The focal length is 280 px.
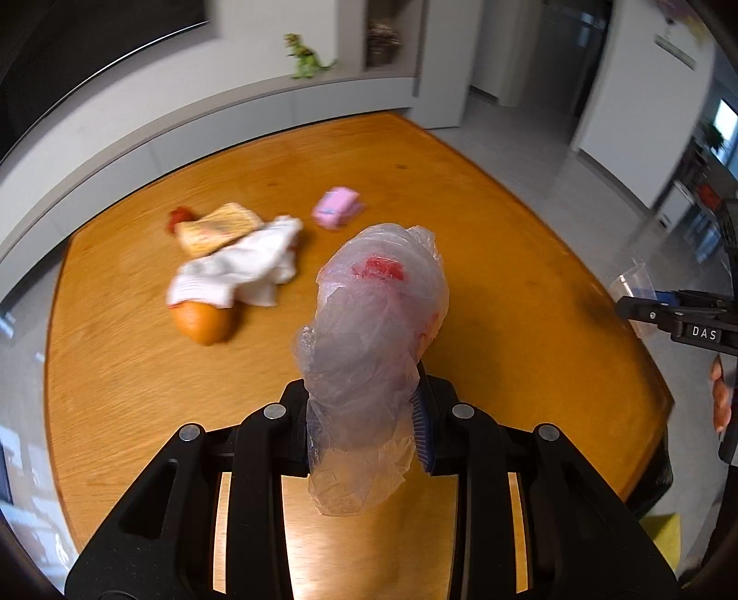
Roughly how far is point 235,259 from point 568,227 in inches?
52.32

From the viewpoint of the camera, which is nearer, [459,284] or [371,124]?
[459,284]

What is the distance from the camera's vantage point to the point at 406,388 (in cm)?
8.6

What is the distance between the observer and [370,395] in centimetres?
7.9

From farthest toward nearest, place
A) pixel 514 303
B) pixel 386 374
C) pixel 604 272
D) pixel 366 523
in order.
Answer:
1. pixel 604 272
2. pixel 514 303
3. pixel 366 523
4. pixel 386 374

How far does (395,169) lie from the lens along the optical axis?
414 millimetres

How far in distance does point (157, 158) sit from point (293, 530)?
1.246m

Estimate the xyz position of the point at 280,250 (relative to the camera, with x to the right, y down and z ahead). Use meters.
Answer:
(-0.085, -0.048, 0.261)

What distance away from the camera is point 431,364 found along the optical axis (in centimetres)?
23.8

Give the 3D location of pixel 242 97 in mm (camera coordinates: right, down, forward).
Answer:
(-525, -844, 874)

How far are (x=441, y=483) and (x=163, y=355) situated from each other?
278mm

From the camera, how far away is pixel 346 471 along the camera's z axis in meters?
0.081

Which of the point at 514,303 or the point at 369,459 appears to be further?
the point at 514,303

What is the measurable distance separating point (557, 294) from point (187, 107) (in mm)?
1455

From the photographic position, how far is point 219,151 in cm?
92.6

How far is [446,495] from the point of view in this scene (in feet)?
0.577

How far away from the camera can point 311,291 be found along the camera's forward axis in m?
0.276

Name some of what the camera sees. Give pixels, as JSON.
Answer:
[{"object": "crumpled plastic bag", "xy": [376, 323]}]
